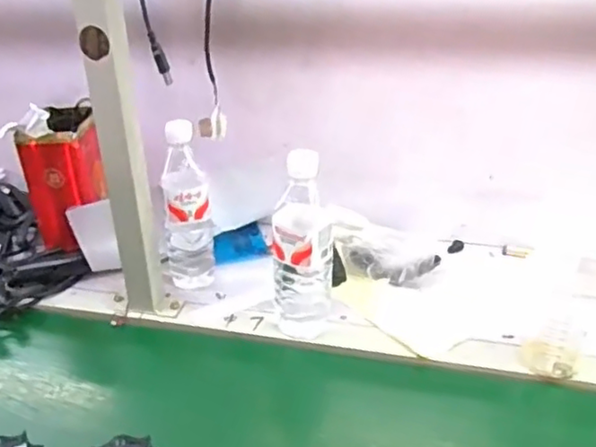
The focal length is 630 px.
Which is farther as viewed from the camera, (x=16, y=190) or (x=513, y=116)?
(x=16, y=190)

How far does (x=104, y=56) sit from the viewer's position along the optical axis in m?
0.656

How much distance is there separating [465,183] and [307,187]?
1.112 feet

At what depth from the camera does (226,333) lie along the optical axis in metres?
0.806

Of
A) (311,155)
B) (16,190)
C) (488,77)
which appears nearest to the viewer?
(311,155)

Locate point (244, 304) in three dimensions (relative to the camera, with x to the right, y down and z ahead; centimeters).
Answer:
(-7.4, 11.1, 83.8)

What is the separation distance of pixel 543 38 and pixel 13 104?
80.4cm

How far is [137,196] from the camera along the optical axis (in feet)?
2.465

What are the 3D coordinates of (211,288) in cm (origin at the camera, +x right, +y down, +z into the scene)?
(-12.3, 9.3, 87.3)

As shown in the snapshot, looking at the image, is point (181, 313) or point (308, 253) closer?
point (308, 253)

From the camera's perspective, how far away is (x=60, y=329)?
0.831 metres

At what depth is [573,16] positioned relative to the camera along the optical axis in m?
0.849

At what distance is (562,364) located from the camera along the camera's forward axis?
0.712m

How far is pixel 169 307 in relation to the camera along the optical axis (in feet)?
2.682

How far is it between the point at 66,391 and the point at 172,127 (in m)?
0.344

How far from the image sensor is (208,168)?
0.922m

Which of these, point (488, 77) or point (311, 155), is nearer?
point (311, 155)

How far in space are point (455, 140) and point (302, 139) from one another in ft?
0.712

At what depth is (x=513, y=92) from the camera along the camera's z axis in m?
0.901

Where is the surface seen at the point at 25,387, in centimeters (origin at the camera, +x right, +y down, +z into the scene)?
(-32.1, 19.2, 69.9)

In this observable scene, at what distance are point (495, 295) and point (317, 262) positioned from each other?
0.911ft

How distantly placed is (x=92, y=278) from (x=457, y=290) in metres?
0.512

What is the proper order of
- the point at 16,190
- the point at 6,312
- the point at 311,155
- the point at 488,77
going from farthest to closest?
the point at 16,190 → the point at 488,77 → the point at 6,312 → the point at 311,155
